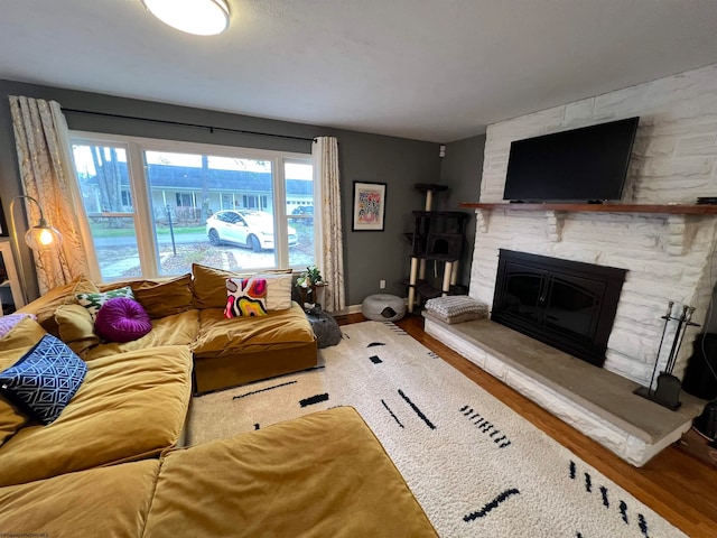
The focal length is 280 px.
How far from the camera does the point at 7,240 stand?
2.29 meters

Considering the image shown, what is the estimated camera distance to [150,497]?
98 centimetres

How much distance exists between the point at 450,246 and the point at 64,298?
3605mm

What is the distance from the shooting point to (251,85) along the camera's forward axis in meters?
2.18

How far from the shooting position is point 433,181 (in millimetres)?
4000

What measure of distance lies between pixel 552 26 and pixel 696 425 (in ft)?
8.63

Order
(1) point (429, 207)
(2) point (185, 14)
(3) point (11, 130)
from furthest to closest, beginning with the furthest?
(1) point (429, 207) → (3) point (11, 130) → (2) point (185, 14)

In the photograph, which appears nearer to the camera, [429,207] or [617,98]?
[617,98]

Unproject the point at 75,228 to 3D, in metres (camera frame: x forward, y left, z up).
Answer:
(2.45, 2.46, 0.36)

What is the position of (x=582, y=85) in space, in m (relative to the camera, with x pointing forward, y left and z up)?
(2.02, -1.60, 1.31)

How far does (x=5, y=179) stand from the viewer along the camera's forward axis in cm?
228

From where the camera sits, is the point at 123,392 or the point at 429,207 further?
the point at 429,207

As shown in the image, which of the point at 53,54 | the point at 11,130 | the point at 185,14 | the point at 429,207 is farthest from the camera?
the point at 429,207

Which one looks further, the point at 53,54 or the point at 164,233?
the point at 164,233

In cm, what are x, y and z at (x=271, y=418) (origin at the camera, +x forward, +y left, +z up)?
(191, 59, -101)

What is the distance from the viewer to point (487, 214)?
309 centimetres

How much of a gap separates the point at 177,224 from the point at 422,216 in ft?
9.23

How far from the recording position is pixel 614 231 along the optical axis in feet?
7.00

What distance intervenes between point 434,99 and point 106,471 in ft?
9.70

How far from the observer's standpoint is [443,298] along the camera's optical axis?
3197mm

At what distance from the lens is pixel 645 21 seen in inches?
51.6

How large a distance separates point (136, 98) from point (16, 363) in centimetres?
232

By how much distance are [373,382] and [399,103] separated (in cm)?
240
